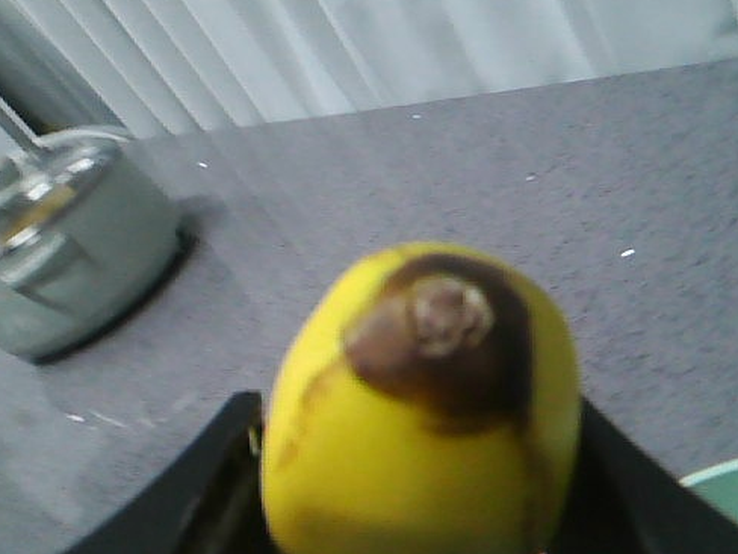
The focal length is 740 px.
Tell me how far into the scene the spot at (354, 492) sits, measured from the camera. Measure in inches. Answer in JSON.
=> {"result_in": 3.1}
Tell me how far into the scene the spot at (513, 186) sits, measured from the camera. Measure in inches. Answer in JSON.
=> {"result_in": 24.3}
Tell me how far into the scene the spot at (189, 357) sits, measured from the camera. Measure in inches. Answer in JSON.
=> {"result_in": 27.2}
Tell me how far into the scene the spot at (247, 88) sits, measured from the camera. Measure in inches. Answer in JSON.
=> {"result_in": 41.1}
